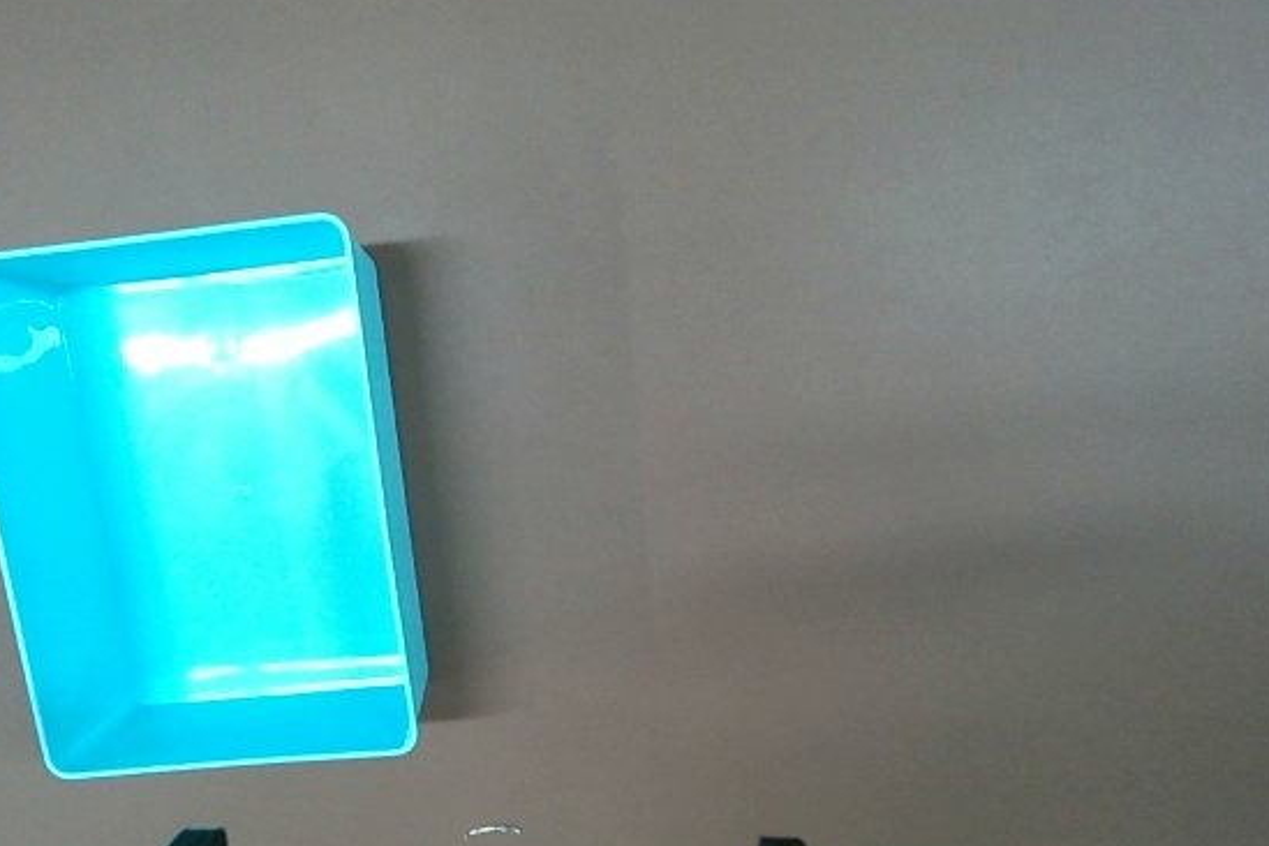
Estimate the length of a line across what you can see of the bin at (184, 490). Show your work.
Actual span ~ 32.3 cm
Opposite edges: (151, 235), (221, 767)
Span in pixels = sqrt((221 - 151)**2 + (767 - 235)**2) = 537 px
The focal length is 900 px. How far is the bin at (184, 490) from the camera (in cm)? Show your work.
Distance from the camera = focal length * actual span / span in pixels = 900 * 32.3 / 537 = 54.1 cm
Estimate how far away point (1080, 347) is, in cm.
58.9
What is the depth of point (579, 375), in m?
0.605
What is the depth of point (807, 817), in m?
0.661
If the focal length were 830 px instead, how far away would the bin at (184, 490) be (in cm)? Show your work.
Distance from the camera = focal length * actual span / span in pixels = 830 * 32.3 / 537 = 49.9 cm
